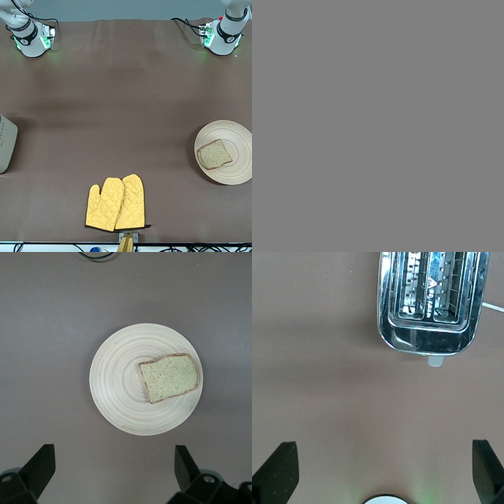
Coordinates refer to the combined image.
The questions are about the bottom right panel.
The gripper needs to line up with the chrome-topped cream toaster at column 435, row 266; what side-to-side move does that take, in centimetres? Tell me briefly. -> Around 5.7 centimetres to the right.
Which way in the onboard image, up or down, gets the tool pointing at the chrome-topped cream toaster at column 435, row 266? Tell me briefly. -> Up from the camera's view.
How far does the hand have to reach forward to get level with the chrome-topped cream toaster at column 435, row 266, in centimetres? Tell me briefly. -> The chrome-topped cream toaster at column 435, row 266 is 27.8 centimetres ahead.
